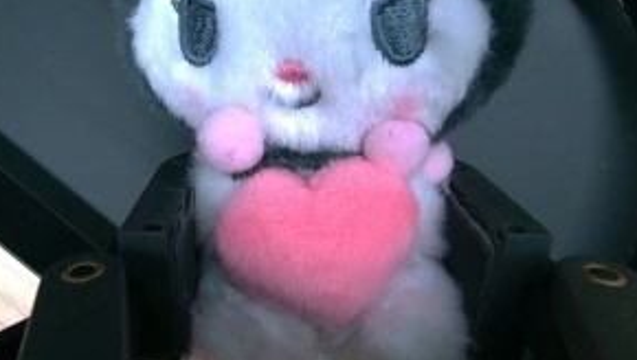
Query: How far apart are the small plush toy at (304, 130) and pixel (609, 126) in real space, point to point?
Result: about 0.118 m
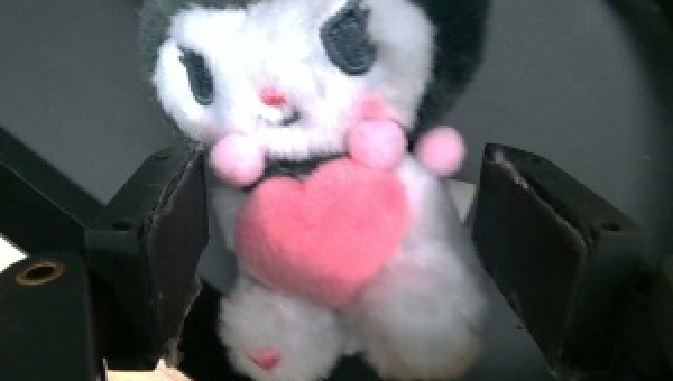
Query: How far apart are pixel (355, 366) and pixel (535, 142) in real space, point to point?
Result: about 0.080 m
